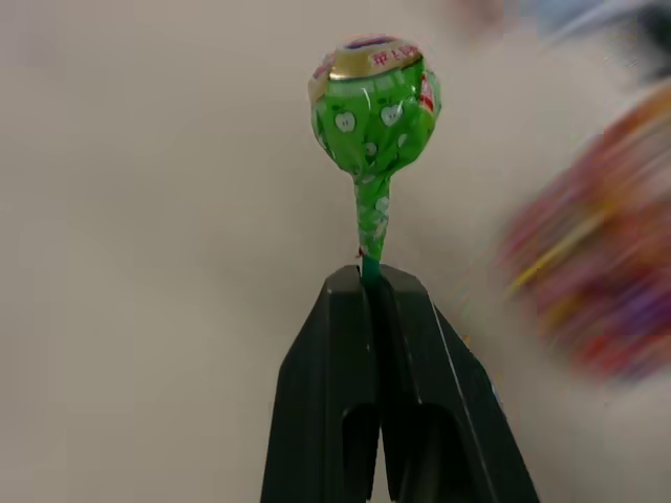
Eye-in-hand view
How far off is the green lollipop at (374, 105) from whoever took this picture?
1) 150 millimeters 2) 80 millimeters
Answer: 2)
is the surface at (350, 276) more distant from the lens than the surface at (436, 361)
1) Yes 2) No
Answer: 1)
Do you think the surface at (423, 328) or the surface at (572, 320) is closer to the camera?
1) the surface at (423, 328) 2) the surface at (572, 320)
Answer: 1)
